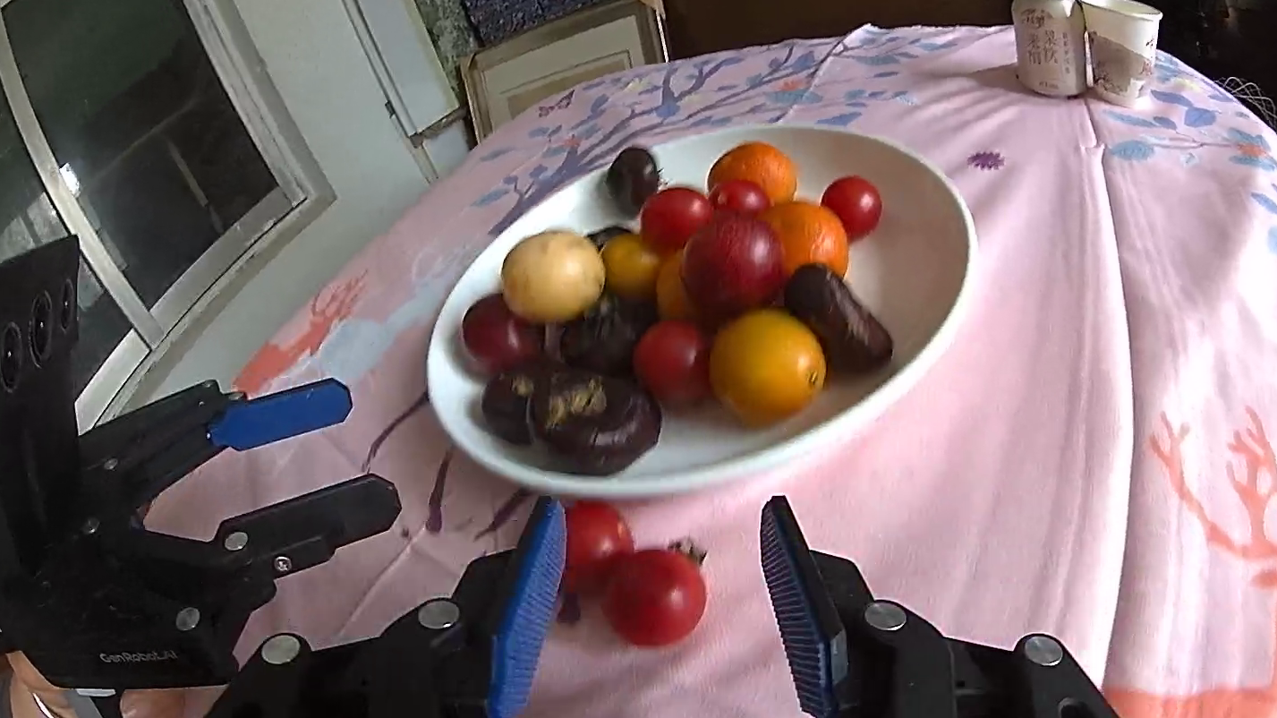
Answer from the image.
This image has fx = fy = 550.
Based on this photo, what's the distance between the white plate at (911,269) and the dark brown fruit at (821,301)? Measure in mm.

about 70mm

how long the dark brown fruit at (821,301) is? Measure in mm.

about 43mm

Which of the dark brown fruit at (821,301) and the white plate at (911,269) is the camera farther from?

the white plate

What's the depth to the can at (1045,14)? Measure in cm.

about 28.2cm

